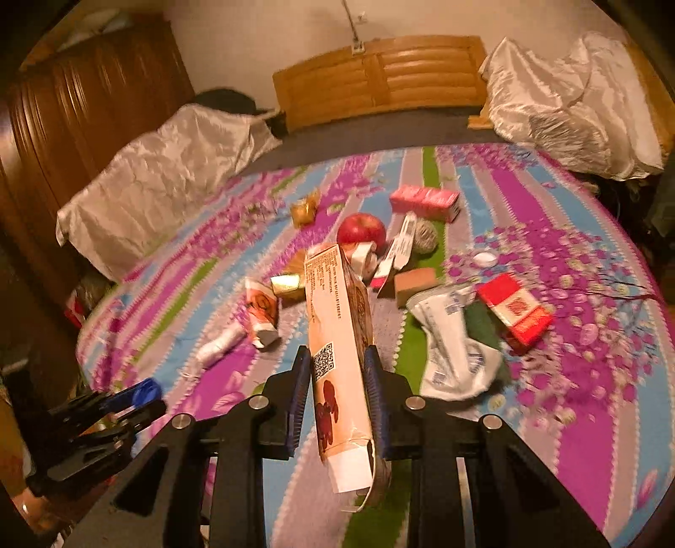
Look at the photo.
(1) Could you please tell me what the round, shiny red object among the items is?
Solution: It is a red apple.
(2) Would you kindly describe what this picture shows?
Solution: A black gripper is in front of a surface covered with a colorful striped and floral cloth, on which various small boxes, packages and other items are scattered, with a wooden panel and silvery fabric in the background.
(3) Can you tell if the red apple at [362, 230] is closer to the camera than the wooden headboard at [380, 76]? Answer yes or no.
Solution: Yes.
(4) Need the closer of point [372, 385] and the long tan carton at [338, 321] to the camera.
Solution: point [372, 385]
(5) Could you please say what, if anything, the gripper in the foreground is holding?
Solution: The gripper is holding a long, tan cardboard box with a QR code printed on it.
